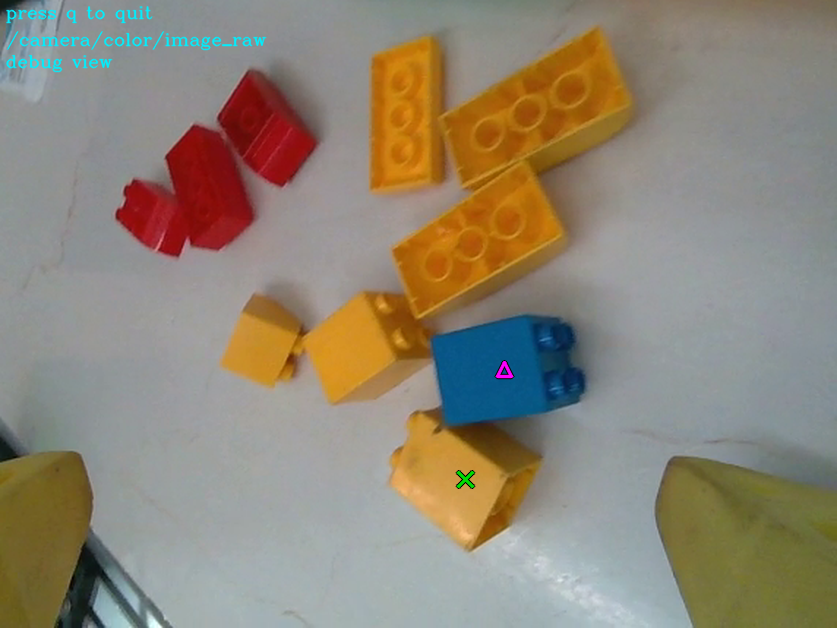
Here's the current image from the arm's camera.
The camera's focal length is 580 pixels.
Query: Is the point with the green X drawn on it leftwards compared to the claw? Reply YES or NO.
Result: NO.
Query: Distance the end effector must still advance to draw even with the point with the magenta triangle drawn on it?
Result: 8.7 centimetres.
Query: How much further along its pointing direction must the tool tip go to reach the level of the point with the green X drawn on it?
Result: 7.4 centimetres.
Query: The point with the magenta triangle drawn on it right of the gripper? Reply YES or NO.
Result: YES.
